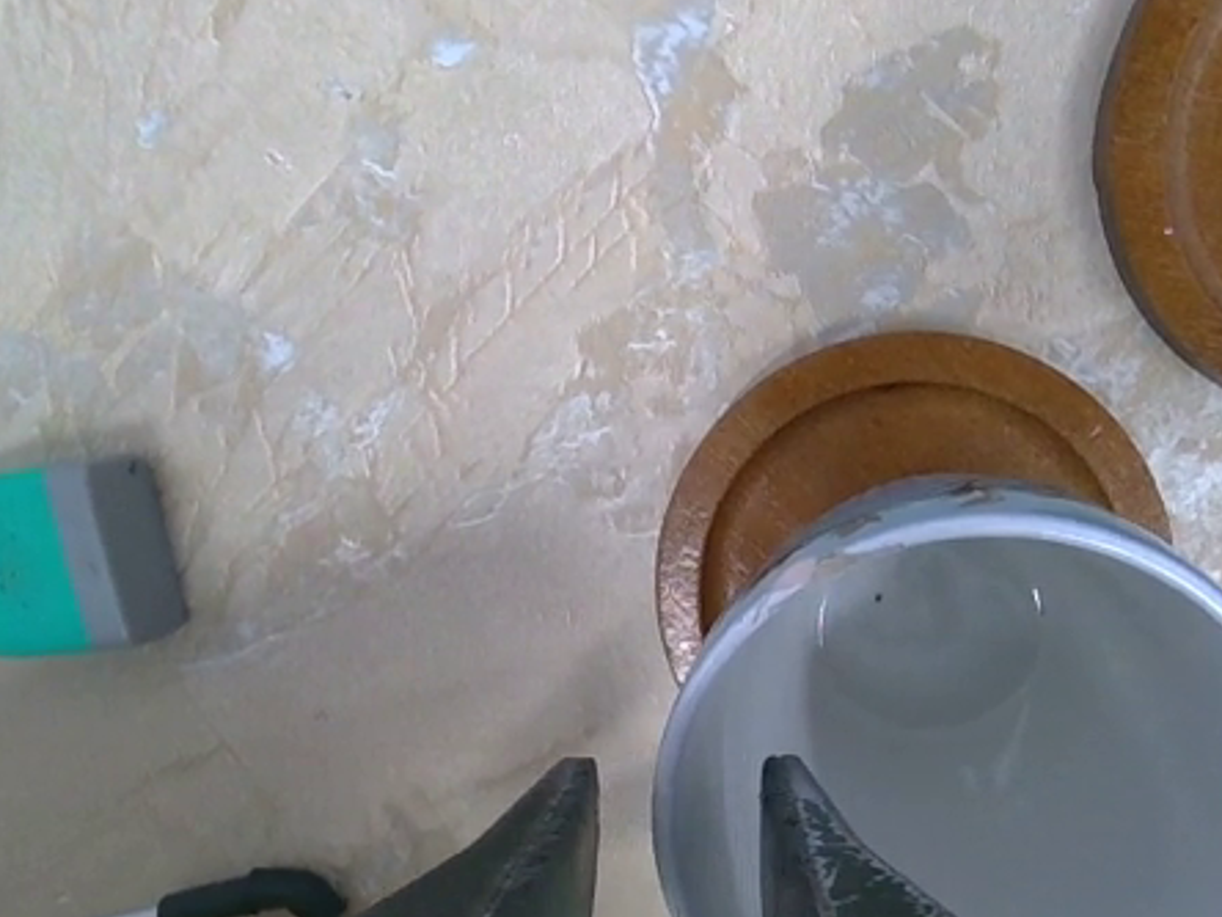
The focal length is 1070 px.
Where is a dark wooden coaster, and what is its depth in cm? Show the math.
Pixel: (890, 425)
Endpoints: (659, 541), (1106, 410)
Apparent span = √((1106 - 659)² + (541 - 410)²) = 466 px
True span ≈ 9.6 cm
Depth = focal length × true span / apparent span = 1070 × 9.6 / 466 = 22.0 cm
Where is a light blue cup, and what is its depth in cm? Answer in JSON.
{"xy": [1000, 728], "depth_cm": 22.0}
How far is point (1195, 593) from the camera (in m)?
0.122
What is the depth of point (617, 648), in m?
0.251
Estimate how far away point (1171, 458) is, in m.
0.227
